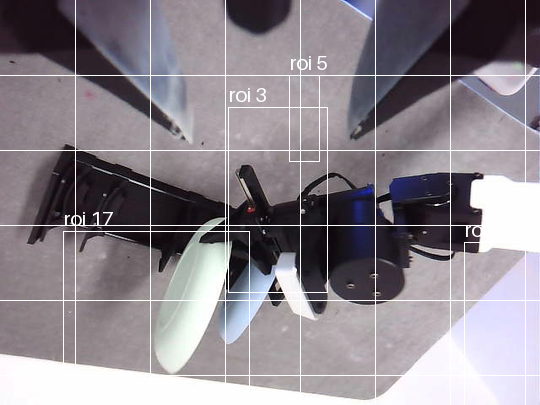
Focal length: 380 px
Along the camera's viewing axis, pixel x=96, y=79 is 92 millimetres out.
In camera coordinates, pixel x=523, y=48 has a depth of 54 millimetres.
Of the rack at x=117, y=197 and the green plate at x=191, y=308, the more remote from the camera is the rack.
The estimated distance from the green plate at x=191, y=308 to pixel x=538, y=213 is 326 millimetres.
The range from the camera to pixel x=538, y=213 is 322 millimetres.
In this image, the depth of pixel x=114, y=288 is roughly 666 millimetres.
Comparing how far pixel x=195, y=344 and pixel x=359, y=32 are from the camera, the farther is pixel x=359, y=32.
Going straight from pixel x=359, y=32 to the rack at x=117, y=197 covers 410 millimetres.
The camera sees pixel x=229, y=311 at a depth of 528 millimetres.
